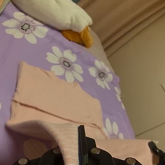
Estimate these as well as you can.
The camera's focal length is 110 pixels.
Measured from the camera, the plush duck at (x=50, y=9) is 492 millimetres away.
Pixel (x=9, y=35) has a depth from the camera of 387 millimetres.
Between pixel (x=13, y=57) and pixel (x=19, y=102), the one lying at greater depth is pixel (x=13, y=57).
Measured in 3D, the distance from the plush duck at (x=50, y=9) to pixel (x=9, y=35) is 252 millimetres.
Measured from the camera, the farther of pixel (x=21, y=27) and pixel (x=161, y=75) is pixel (x=161, y=75).
The depth of pixel (x=88, y=50) is 852 millimetres.
The distance from the camera to pixel (x=8, y=162) is 148 millimetres.
